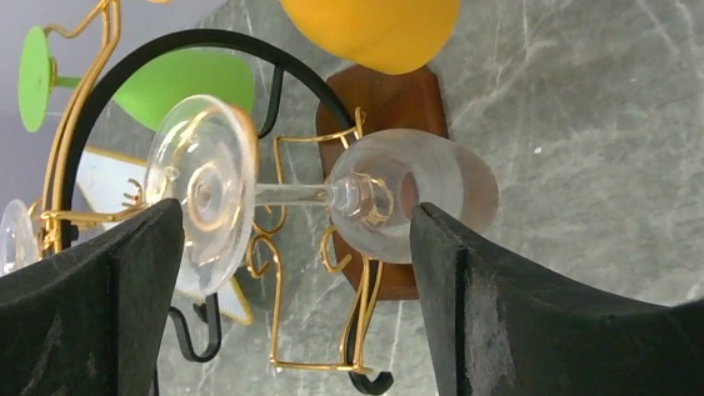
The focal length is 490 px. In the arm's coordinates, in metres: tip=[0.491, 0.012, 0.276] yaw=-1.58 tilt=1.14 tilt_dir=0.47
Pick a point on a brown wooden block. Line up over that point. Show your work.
Brown wooden block: pixel (394, 101)
Where the gripper would land: (583, 188)
Error right in the image: about -0.146 m
Error up in the image: about 0.073 m
Image right, in the arm's axes = (cos(yaw), sin(yaw)) = (cos(-1.58), sin(-1.58)) = (-0.009, -1.000)
Image up, in the arm's axes = (-sin(yaw), cos(yaw)) = (1.000, -0.009)
Move = error right * image right + error up * image up = -0.146 * (-0.009, -1.000) + 0.073 * (1.000, -0.009) = (0.074, 0.145) m
Goal = tip + move = (0.491, 0.012) + (0.074, 0.145) = (0.565, 0.157) m
Length of the move = sqrt(0.074^2 + 0.145^2) = 0.163 m
Lined up to begin with (within 0.02 m)? 0.163 >= 0.02, so no
